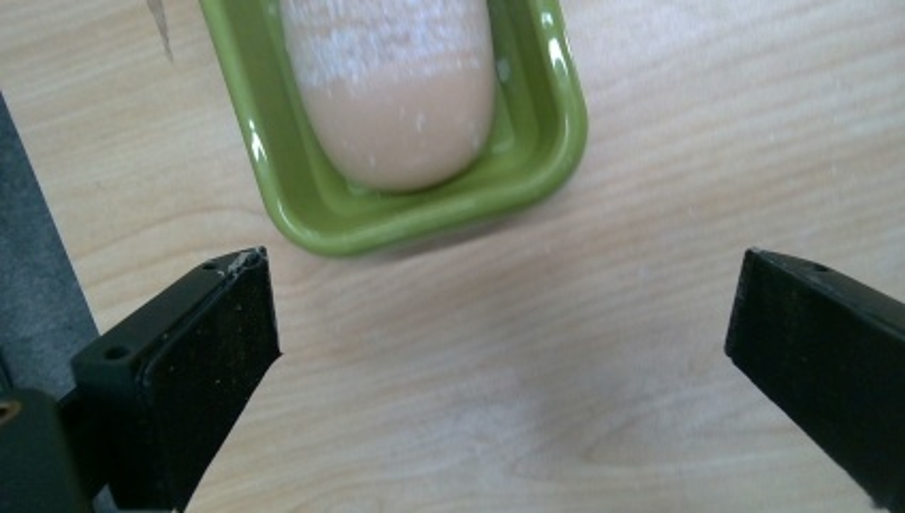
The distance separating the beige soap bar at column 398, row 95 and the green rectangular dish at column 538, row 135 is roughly 43 millimetres.
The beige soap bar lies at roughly 123 millimetres from the camera.
